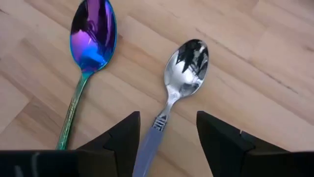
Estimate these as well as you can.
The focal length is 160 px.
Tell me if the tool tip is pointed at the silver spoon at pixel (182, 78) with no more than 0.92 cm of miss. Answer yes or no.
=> No
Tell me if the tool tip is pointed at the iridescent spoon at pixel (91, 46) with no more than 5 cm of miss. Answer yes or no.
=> No
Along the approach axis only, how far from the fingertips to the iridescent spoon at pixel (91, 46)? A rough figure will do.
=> Still 0.04 m.
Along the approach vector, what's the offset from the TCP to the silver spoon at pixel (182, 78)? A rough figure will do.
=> 0.03 m in the pointing direction.
